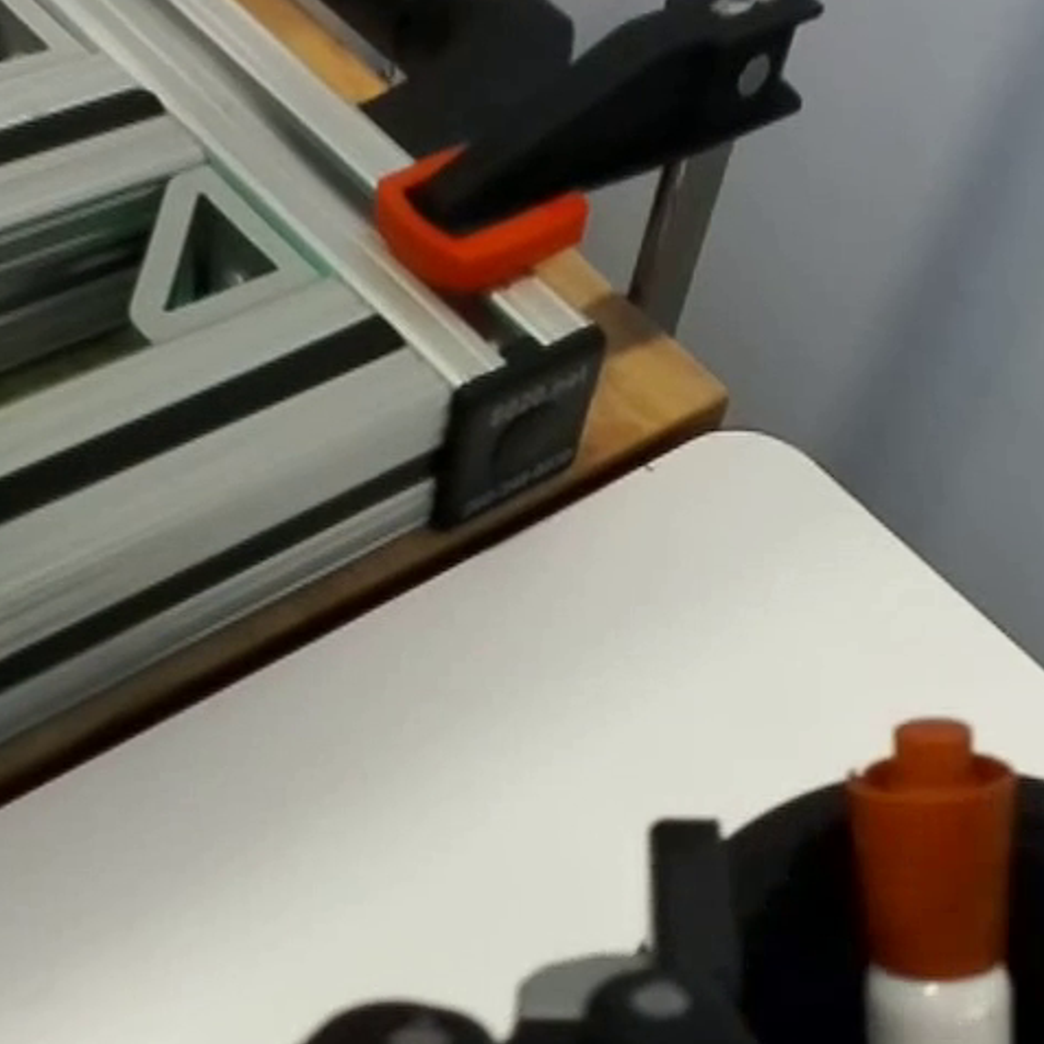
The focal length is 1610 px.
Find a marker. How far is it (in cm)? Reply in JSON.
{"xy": [933, 799], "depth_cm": 17.2}
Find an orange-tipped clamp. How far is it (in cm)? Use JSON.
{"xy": [486, 257], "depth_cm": 30.1}
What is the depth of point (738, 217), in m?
1.141
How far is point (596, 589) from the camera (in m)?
0.320
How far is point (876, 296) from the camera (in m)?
1.085
